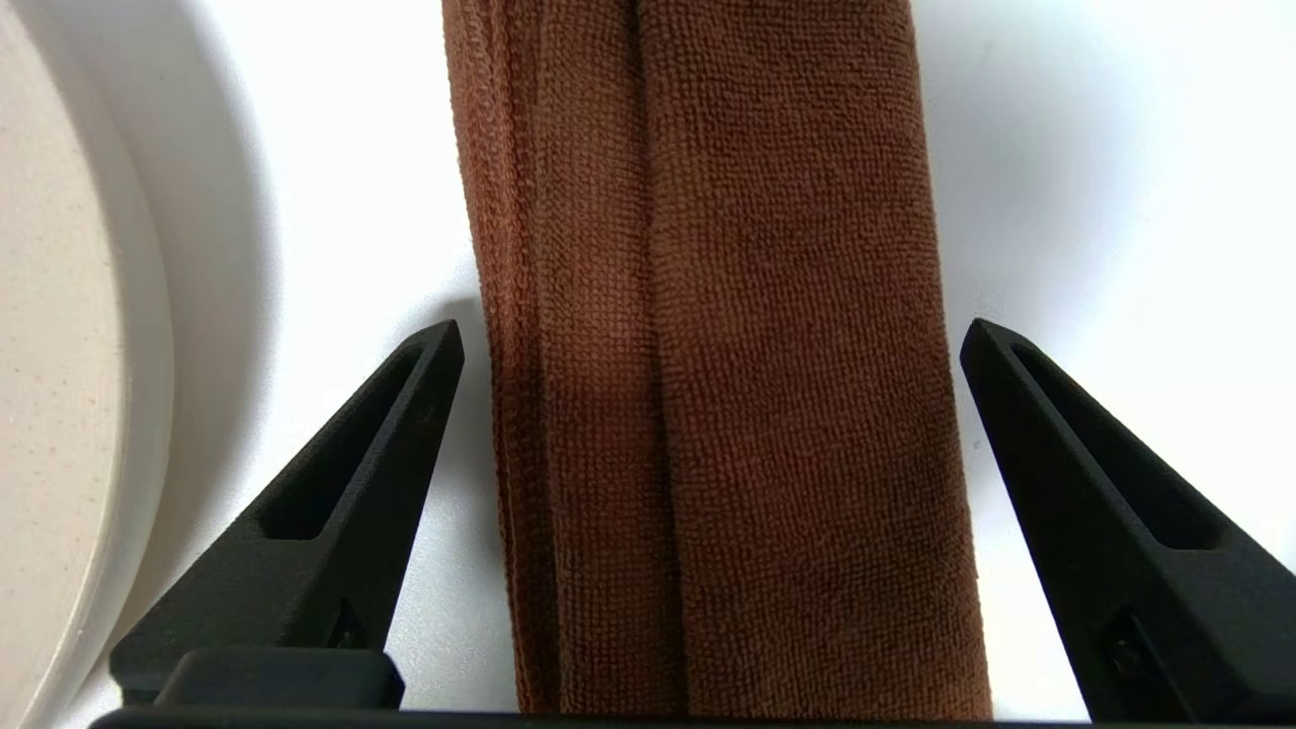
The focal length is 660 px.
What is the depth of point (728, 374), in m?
0.11
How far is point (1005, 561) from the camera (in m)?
0.16
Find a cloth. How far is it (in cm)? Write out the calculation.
Location: (729, 405)
Edges: (493, 384), (945, 333)
Size in pixels = sqrt((945 - 493)^2 + (384 - 333)^2) = 455 px
True size ≈ 7.9 cm
Distance from the camera = focal length * true size / size in pixels = 660 * 7.9 / 455 = 11.5 cm
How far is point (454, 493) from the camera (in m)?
0.14
